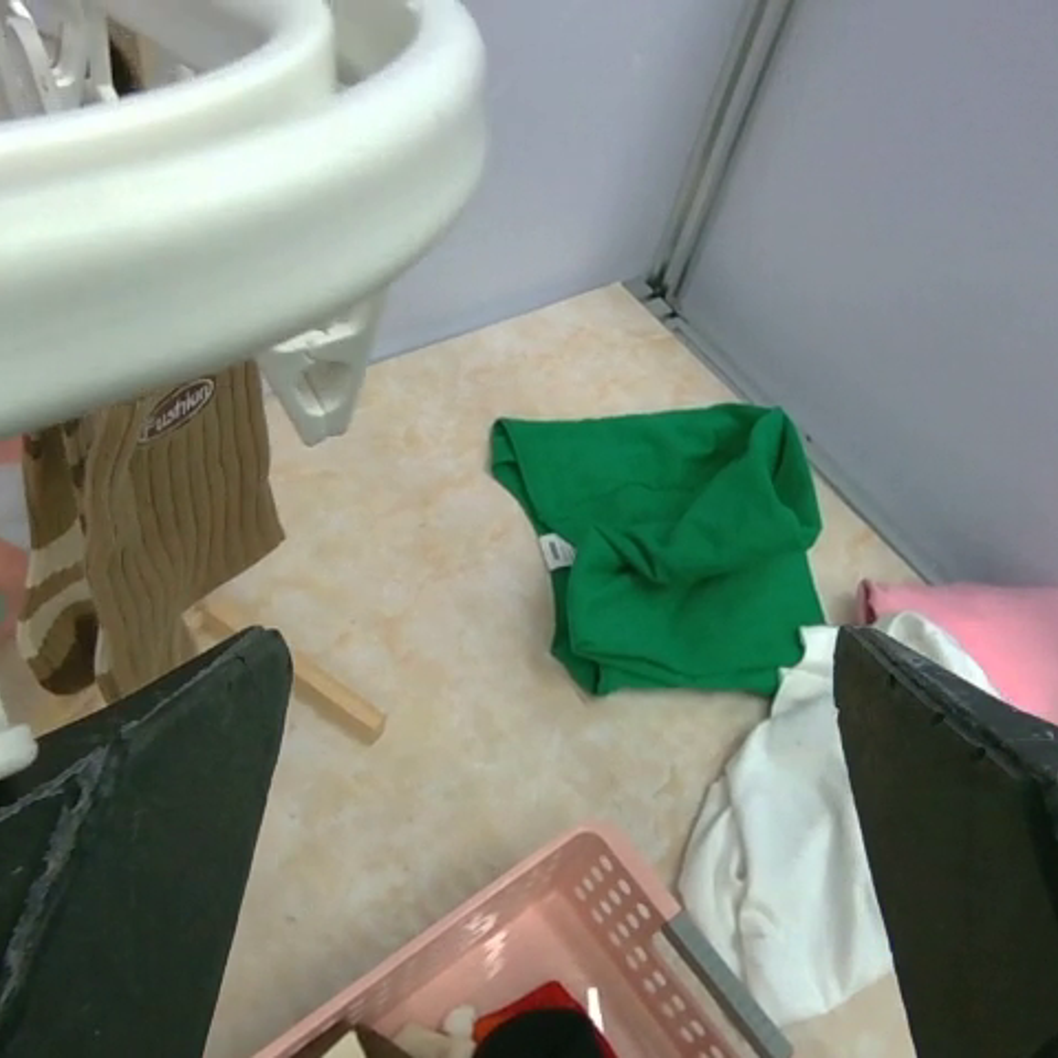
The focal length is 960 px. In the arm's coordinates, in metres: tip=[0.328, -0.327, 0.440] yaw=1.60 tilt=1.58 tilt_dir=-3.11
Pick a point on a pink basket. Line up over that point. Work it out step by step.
Pink basket: pixel (578, 924)
Spot straight below the gripper: below the image
Error right in the image ≈ 0.099 m
Error up in the image ≈ 0.095 m
Image right, in the arm's axes = (cos(yaw), sin(yaw)) = (cos(1.60), sin(1.60)) = (-0.029, 1.000)
Image up, in the arm's axes = (-sin(yaw), cos(yaw)) = (-1.000, -0.029)
Move = error right × image right + error up × image up = 0.099 × (-0.029, 1.000) + 0.095 × (-1.000, -0.029) = (-0.098, 0.096) m
Target = tip + move = (0.328, -0.327) + (-0.098, 0.096) = (0.230, -0.231) m
Distance to move = √((-0.098)² + 0.096²) = 0.137 m
Lined up before moving (within 0.02 m)? 0.137 ≥ 0.02, so no
